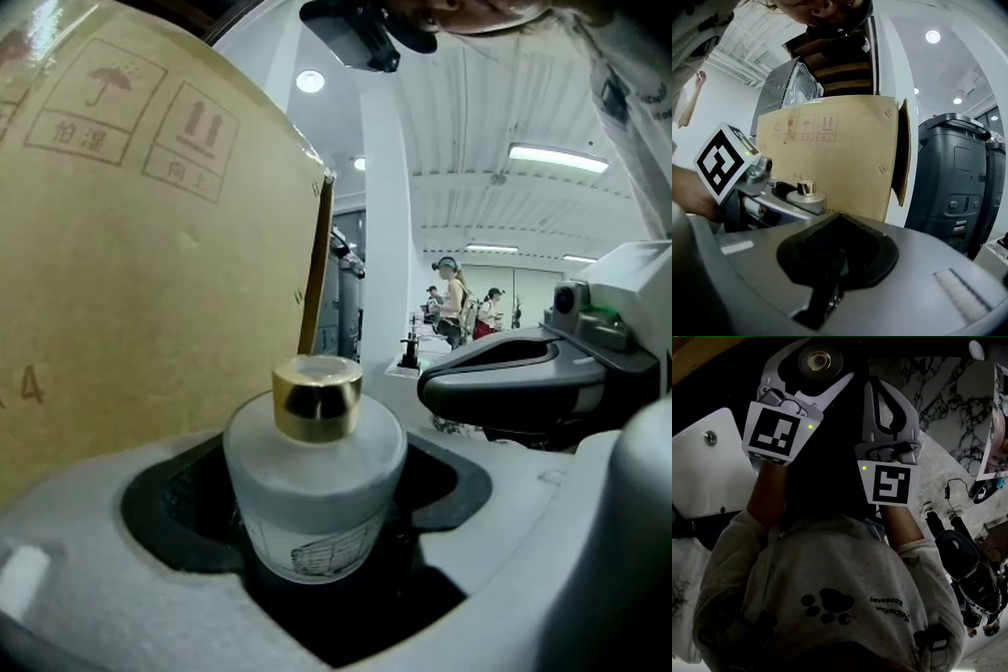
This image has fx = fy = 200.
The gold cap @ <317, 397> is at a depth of 7 centimetres.
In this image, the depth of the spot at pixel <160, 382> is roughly 9 centimetres.
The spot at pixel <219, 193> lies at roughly 9 centimetres from the camera.
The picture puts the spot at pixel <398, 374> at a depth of 56 centimetres.
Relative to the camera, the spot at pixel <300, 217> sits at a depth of 18 centimetres.
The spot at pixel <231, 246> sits 11 centimetres from the camera.
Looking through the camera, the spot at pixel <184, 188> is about 7 centimetres away.
